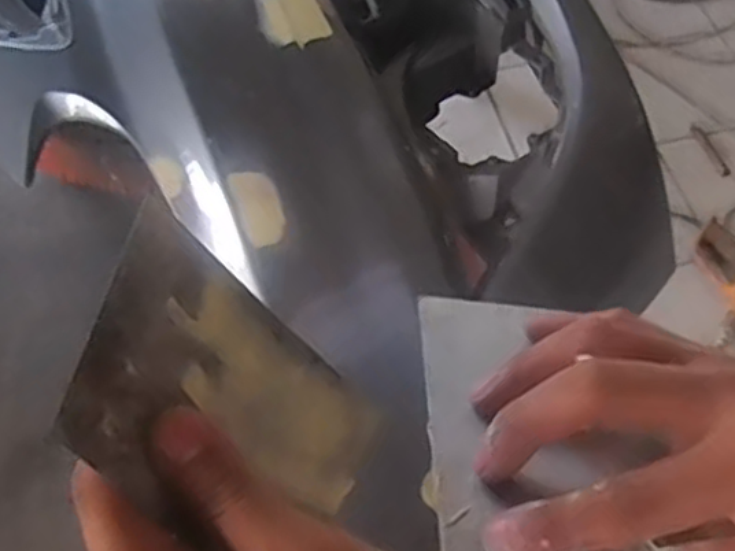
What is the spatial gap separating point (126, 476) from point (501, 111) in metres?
1.832

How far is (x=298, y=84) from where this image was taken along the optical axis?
2.531ft

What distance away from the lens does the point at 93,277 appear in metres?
1.717

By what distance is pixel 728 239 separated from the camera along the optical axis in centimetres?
173.4

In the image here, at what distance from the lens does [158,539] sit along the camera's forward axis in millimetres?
248

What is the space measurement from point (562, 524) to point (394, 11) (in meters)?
0.671

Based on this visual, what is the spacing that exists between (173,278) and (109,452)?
62 millimetres

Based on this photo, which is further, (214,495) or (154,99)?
(154,99)

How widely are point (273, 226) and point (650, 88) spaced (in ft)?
5.093

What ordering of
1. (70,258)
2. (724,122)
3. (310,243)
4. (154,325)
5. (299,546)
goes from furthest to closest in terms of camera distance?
(724,122) → (70,258) → (310,243) → (154,325) → (299,546)

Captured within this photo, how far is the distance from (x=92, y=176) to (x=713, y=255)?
127.7cm

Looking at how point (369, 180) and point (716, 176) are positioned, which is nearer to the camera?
point (369, 180)

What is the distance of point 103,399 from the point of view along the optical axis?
250 mm

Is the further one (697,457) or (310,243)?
(310,243)

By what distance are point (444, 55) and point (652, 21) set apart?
61.49 inches

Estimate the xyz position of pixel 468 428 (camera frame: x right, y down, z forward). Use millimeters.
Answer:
(37, 55, 319)

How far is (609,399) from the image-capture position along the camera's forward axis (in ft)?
0.901

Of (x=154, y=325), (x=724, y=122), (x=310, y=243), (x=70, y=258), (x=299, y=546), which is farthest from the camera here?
(x=724, y=122)

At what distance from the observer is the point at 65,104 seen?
0.799m

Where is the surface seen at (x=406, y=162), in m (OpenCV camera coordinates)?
(0.035, -0.102, 0.778)

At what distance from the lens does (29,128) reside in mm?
807

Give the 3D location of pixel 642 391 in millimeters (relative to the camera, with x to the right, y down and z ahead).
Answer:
(87, 37, 276)

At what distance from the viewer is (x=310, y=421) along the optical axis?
1.030ft
